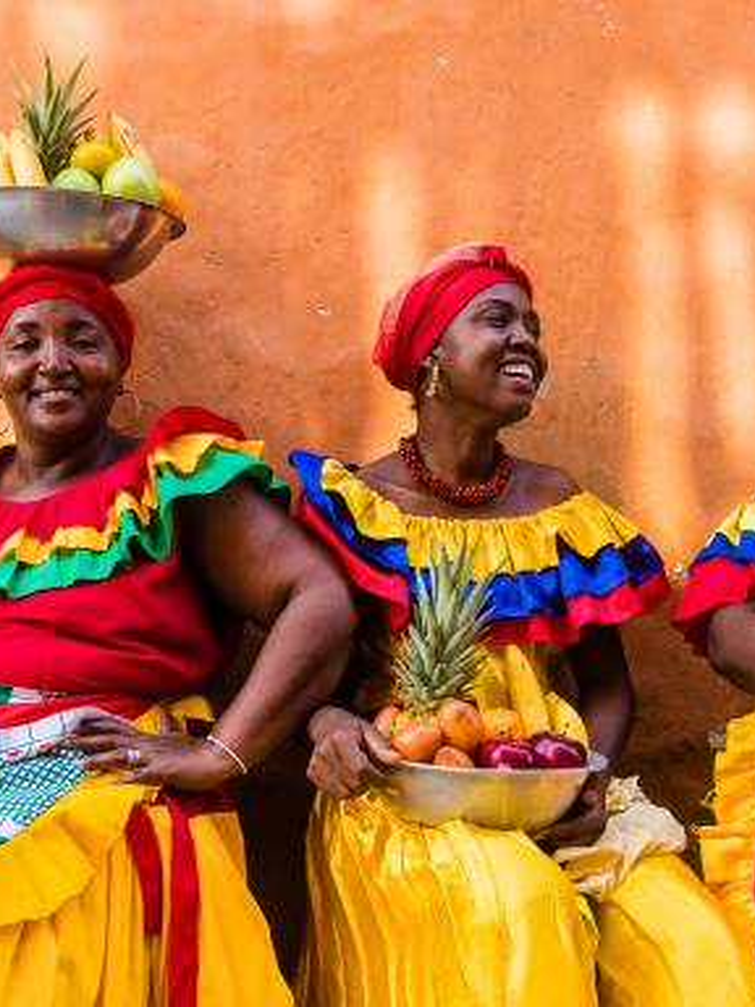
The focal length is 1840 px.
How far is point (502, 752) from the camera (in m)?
3.537
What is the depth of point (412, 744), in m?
3.553
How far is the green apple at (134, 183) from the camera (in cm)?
412.5
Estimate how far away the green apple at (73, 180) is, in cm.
410.9
